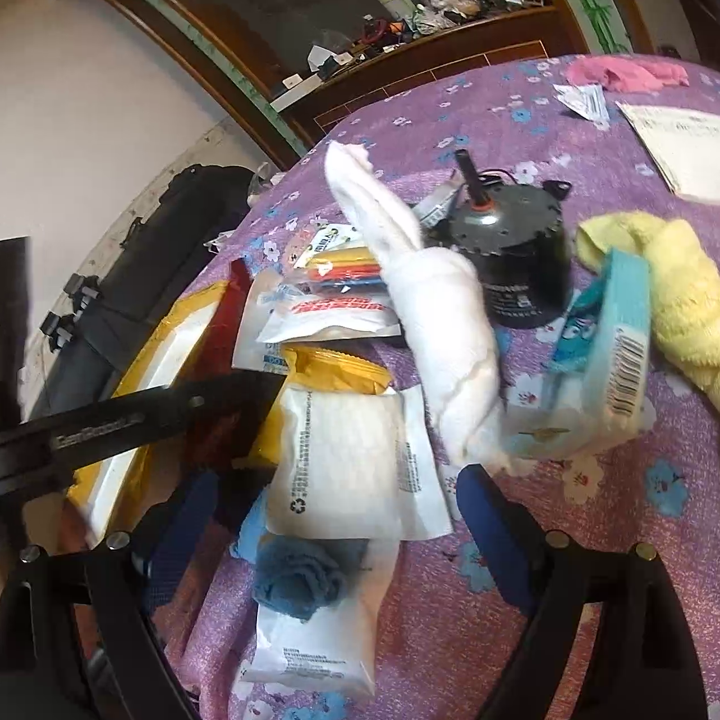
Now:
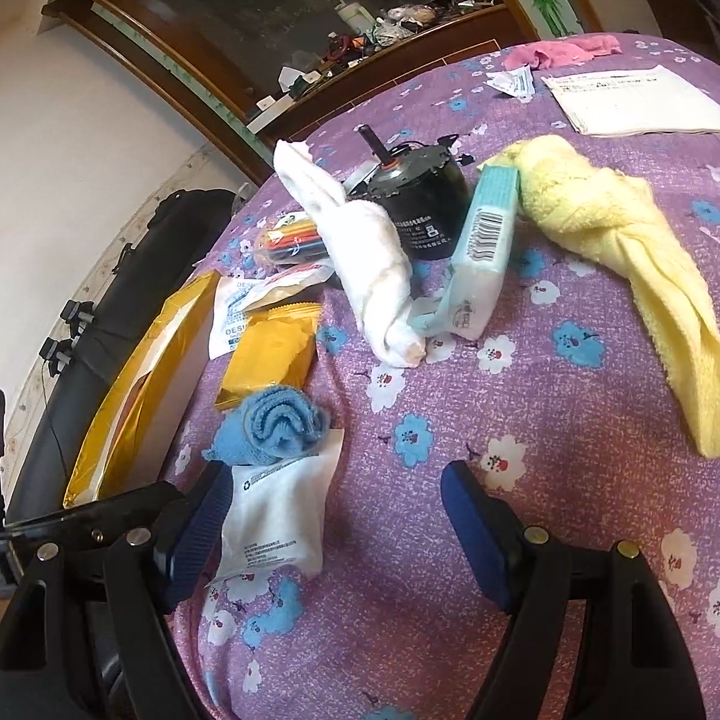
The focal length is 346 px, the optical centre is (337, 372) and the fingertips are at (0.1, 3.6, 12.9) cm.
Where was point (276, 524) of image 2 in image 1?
[321, 639]
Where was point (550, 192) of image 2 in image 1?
[684, 311]
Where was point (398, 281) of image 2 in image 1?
[488, 374]
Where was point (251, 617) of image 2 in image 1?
[290, 707]
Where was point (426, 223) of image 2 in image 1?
[521, 293]
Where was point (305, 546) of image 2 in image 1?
[355, 667]
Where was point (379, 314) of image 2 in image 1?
[462, 415]
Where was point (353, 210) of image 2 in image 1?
[437, 265]
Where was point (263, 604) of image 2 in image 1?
[303, 698]
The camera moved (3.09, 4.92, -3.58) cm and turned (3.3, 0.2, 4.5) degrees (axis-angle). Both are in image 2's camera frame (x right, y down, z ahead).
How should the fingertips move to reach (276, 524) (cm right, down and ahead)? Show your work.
Same point in image 1: (321, 639)
Lens distortion: too large to triangulate
Depth ≈ 14.1 cm
Right of the camera ≈ -2.7 cm
Down from the camera ≈ 6.8 cm
Offset = (right, down, depth) − fingertips = (-2.7, 6.8, 14.1) − (0.1, 3.6, 12.9) = (-2.8, 3.2, 1.2) cm
Between the fingers? no
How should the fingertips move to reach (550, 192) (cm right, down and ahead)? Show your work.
Same point in image 1: (684, 311)
Lens distortion: too large to triangulate
Depth ≈ 11.0 cm
Right of the camera ≈ 8.9 cm
Down from the camera ≈ -7.5 cm
Offset = (right, down, depth) − fingertips = (8.9, -7.5, 11.0) − (0.1, 3.6, 12.9) = (8.8, -11.1, -1.9) cm
Between the fingers? no
